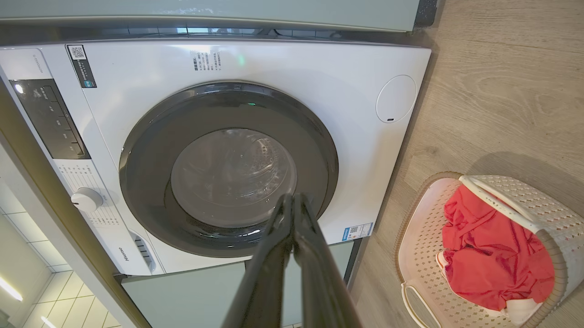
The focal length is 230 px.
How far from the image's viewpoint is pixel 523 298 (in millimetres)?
329

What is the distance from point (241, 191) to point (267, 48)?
35.0cm

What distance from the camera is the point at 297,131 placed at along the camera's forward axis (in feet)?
1.61

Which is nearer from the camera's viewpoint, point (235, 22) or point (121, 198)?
point (235, 22)

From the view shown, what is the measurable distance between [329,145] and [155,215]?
44.4cm

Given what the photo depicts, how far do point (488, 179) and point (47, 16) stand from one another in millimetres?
747

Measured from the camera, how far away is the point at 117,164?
47.5 cm

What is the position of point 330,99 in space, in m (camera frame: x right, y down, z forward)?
(0.090, -0.143, 0.502)

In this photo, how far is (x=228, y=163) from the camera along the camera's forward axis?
54.3 cm

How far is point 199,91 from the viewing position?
392mm

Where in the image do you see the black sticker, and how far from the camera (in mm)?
[81,66], 375 mm

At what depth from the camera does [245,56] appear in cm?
42.2

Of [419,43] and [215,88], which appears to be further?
[419,43]

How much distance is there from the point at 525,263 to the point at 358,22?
0.51m

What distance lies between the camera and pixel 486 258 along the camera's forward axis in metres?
0.37

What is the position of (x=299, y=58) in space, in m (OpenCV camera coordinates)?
(0.018, -0.208, 0.447)

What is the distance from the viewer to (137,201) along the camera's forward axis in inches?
19.63
